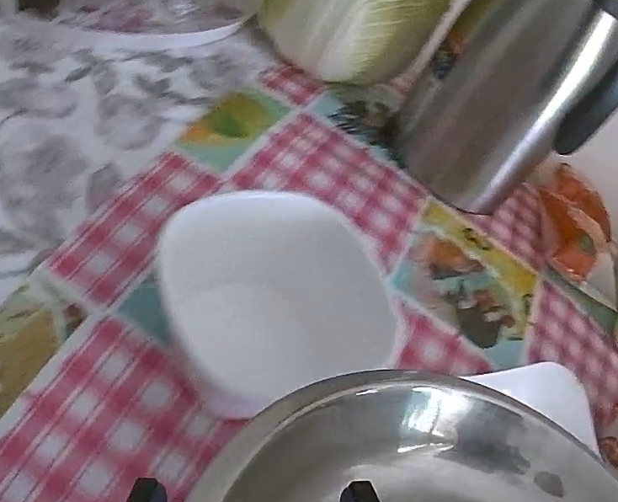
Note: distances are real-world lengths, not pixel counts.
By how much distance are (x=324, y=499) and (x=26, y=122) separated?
307 mm

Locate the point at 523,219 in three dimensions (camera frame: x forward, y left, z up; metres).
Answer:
(0.463, -0.203, 0.037)

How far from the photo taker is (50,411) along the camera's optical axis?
211 millimetres

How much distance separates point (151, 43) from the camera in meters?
0.400

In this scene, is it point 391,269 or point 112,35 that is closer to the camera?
point 391,269

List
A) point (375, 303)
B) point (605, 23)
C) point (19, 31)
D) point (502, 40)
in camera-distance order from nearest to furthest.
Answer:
1. point (375, 303)
2. point (605, 23)
3. point (502, 40)
4. point (19, 31)

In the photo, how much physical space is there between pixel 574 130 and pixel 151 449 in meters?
0.312

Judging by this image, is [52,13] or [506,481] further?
[52,13]

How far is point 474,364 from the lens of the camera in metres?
0.327

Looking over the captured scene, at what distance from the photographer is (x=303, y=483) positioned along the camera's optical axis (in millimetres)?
144

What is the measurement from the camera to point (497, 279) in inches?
15.26

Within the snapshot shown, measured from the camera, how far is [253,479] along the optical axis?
0.127 meters

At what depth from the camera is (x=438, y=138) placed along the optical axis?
1.309 ft

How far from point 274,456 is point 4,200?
23.5 centimetres

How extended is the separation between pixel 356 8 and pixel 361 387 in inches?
12.25

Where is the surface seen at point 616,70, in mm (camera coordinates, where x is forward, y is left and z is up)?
(266, -190, 120)

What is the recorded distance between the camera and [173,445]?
0.226 m

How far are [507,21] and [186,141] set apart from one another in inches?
9.67

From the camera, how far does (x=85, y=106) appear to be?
33.9 centimetres

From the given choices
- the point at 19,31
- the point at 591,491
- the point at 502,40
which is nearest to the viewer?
the point at 591,491

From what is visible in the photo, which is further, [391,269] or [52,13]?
[52,13]

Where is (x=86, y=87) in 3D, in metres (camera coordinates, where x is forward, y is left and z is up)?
(0.352, 0.161, 0.130)

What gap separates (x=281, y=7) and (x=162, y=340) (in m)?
0.294
